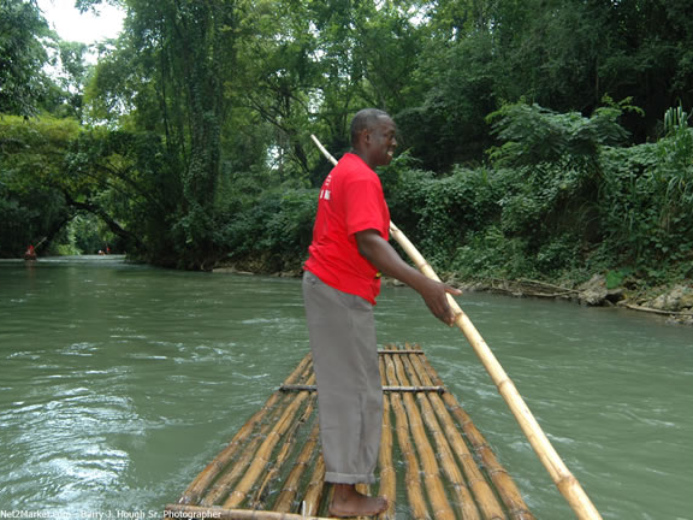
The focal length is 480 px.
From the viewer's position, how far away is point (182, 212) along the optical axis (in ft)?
57.8

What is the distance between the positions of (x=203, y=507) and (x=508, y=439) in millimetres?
1566

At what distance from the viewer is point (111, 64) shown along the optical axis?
18.0 meters

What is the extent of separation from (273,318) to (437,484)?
461 centimetres

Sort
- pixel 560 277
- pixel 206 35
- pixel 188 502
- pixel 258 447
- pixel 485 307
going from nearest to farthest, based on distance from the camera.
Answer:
pixel 188 502
pixel 258 447
pixel 485 307
pixel 560 277
pixel 206 35

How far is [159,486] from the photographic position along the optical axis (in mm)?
1905

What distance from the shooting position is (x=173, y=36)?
16654mm

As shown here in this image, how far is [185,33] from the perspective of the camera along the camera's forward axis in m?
16.6

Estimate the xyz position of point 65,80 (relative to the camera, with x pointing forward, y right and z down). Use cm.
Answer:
(2455, -1416, -908)

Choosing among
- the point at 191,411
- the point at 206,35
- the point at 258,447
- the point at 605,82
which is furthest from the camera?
the point at 206,35

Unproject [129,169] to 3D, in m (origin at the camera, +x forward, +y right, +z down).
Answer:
(18.25, -8.16, -3.42)

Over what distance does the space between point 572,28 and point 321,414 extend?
11.1 m

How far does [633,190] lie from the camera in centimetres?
728

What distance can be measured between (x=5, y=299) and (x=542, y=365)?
800 cm

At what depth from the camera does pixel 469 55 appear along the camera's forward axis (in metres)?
13.6

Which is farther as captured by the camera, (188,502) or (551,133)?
(551,133)

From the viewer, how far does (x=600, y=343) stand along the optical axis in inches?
178

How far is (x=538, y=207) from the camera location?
9.02 metres

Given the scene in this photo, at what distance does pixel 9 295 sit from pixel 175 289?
8.86ft

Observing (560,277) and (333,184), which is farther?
(560,277)

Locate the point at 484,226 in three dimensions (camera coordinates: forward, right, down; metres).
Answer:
(10.80, 3.10, -0.74)

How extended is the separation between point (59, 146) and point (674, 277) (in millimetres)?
19511

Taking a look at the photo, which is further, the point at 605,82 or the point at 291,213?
the point at 291,213
